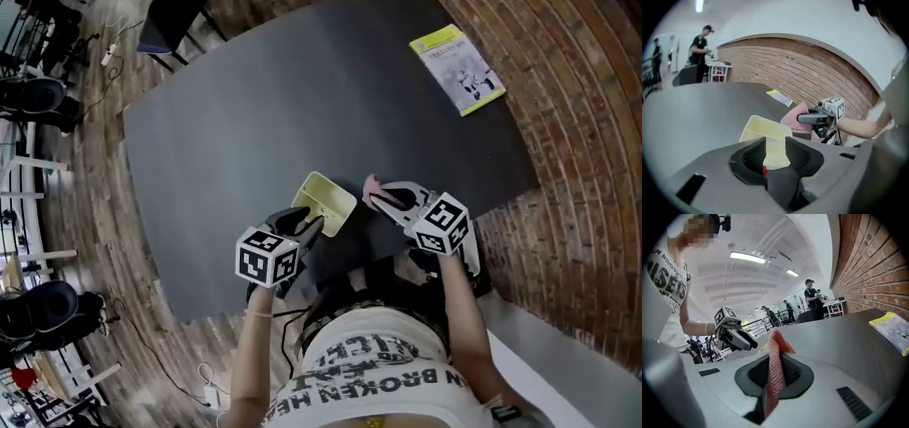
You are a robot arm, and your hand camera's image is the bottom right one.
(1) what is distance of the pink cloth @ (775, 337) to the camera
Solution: It's 4.1in away.
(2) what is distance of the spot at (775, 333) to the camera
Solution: It's 4.2in away.
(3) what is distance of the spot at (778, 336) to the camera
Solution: It's 4.2in away.
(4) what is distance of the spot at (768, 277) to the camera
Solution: It's 150.0in away.
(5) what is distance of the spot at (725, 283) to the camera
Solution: It's 96.6in away.
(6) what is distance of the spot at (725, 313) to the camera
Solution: It's 6.9in away.
